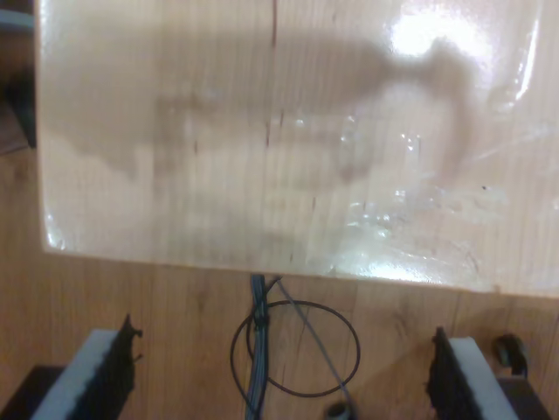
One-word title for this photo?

Tabletop

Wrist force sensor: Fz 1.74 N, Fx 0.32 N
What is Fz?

1.74 N

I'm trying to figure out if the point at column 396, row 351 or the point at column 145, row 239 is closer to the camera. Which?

The point at column 145, row 239.

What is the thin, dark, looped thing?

It is a cable lying on the floor.

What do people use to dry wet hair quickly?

A hair dryer

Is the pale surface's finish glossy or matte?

Glossy

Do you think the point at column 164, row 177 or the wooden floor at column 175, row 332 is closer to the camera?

The point at column 164, row 177.

